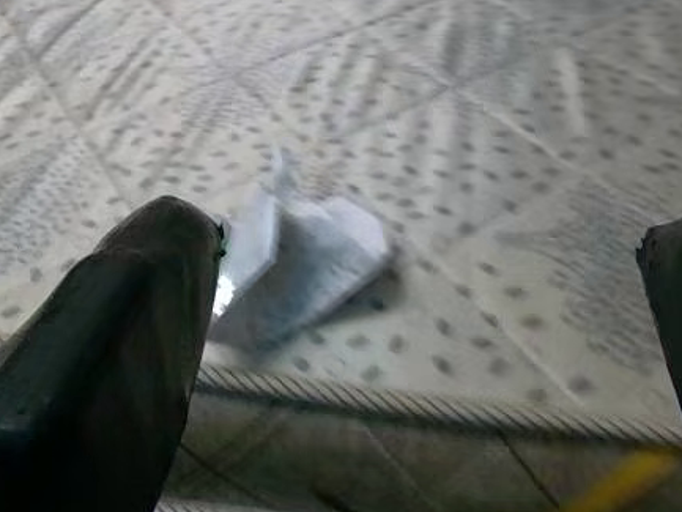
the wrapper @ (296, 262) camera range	28 centimeters
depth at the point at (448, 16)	46 centimeters
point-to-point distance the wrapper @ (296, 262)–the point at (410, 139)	13 centimeters
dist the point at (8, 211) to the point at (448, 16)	32 centimeters
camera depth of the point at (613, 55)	41 centimeters
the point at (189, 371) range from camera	9 centimeters
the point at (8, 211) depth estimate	36 centimeters
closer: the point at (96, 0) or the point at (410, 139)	the point at (410, 139)
